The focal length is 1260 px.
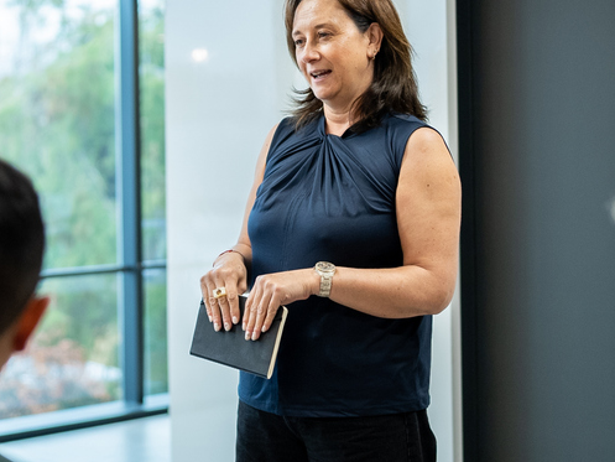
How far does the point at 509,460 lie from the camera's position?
402 cm

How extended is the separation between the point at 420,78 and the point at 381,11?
1.18 metres

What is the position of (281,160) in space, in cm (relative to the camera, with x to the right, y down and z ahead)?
(-6, -16, 288)

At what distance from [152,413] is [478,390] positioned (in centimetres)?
353

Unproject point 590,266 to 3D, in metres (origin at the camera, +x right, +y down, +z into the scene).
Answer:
(0.82, 0.10, 3.77)

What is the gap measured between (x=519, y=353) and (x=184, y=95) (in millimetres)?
1540

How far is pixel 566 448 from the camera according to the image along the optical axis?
3866 mm

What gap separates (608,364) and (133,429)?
12.2 ft

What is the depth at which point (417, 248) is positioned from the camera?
264 centimetres

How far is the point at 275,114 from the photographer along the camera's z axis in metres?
4.33

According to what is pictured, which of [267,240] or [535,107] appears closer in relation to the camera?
[267,240]

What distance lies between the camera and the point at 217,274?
276cm

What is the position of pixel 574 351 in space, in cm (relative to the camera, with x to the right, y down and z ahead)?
(78, 35, 383)

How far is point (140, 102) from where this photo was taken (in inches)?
281

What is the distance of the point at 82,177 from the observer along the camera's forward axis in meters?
7.01

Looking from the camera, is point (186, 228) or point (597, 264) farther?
point (186, 228)

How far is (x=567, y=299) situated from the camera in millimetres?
3832

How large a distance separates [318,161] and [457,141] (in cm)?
126

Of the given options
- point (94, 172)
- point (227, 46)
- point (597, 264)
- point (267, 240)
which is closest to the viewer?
point (267, 240)

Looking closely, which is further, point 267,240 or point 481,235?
point 481,235

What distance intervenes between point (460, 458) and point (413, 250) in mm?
1546

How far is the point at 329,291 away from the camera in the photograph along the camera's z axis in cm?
258

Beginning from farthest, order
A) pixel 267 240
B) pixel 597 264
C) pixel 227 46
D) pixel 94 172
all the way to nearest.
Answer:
pixel 94 172 > pixel 227 46 > pixel 597 264 > pixel 267 240
